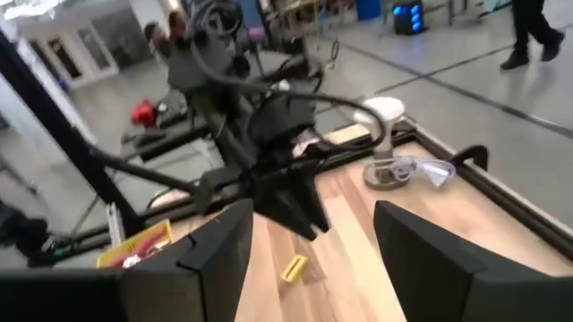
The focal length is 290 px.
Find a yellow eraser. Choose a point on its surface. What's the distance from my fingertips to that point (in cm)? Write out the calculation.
Where the fingertips would meet: pixel (314, 211), depth: about 10.9 cm
Yellow eraser: pixel (295, 267), depth: about 50.1 cm
Ahead = object depth - fingertip depth = 50.1 - 10.9 = 39.2 cm
Right of the fingertips: about 0.5 cm
Down from the fingertips: about 16.4 cm
Straight-line distance = sqrt(ahead^2 + right^2 + down^2) = sqrt(39.2^2 + 0.5^2 + 16.4^2) = 42.5 cm
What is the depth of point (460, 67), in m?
3.078
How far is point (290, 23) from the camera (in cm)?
481.3
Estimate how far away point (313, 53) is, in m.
4.723
